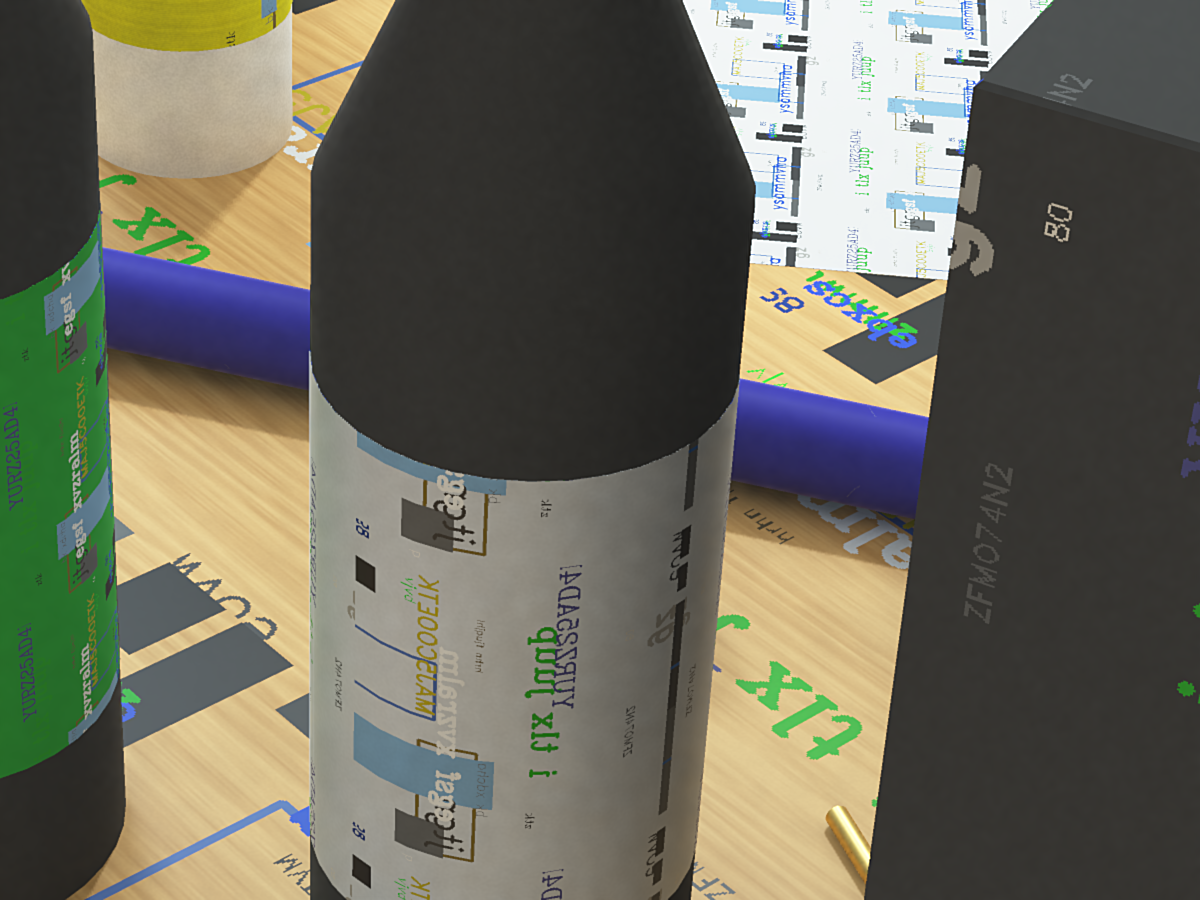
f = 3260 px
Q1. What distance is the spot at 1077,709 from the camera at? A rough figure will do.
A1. 0.44 m.

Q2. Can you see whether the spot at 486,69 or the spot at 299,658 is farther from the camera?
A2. The spot at 299,658.

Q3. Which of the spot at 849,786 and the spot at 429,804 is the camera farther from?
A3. The spot at 849,786.

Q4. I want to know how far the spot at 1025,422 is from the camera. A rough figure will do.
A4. 0.42 m.

